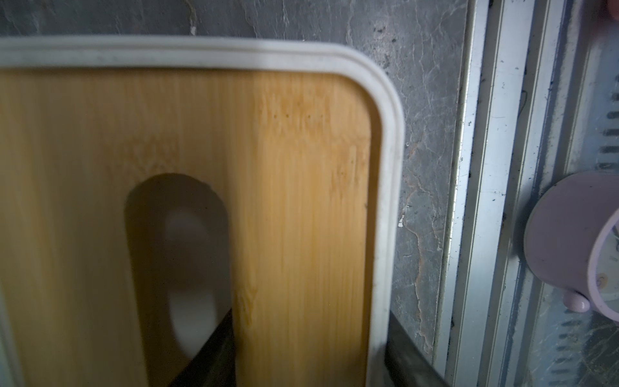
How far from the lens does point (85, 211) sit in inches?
2.38

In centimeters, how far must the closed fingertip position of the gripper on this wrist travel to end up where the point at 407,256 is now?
9.5

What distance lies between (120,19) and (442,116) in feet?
0.654

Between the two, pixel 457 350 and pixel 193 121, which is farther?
pixel 457 350

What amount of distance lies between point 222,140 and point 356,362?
2.72 inches

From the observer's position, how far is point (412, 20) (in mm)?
130

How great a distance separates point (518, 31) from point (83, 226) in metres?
0.233

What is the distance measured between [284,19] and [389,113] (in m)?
0.106

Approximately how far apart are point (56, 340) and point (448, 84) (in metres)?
0.210

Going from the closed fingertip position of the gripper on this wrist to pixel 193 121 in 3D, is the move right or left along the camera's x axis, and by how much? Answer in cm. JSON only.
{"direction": "left", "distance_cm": 3.0}

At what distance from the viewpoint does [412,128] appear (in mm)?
142

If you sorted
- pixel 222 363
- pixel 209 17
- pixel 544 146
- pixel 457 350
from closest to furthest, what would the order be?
pixel 222 363 < pixel 209 17 < pixel 544 146 < pixel 457 350

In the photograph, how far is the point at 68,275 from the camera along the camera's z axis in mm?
63

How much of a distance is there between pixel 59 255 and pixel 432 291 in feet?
0.663

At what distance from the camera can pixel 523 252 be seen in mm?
161

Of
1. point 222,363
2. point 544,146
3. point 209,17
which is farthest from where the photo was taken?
point 544,146

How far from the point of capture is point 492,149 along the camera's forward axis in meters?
0.147

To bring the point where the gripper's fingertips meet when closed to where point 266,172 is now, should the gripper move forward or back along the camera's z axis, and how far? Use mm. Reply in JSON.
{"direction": "back", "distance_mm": 37}

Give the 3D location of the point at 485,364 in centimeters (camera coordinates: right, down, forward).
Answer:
(14.6, 13.9, 17.9)

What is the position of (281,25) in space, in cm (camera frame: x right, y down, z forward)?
(-1.6, -8.7, 12.6)

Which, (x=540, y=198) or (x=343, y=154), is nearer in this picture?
(x=343, y=154)

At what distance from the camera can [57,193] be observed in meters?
0.059

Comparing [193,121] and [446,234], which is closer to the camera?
[193,121]

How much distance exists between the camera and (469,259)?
6.38 inches

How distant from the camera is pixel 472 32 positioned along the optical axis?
0.134 meters

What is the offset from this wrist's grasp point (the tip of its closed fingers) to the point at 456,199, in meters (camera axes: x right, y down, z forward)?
(0.104, -0.041, 0.057)

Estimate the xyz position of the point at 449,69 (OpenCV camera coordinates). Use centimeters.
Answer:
(9.0, -6.9, 13.7)
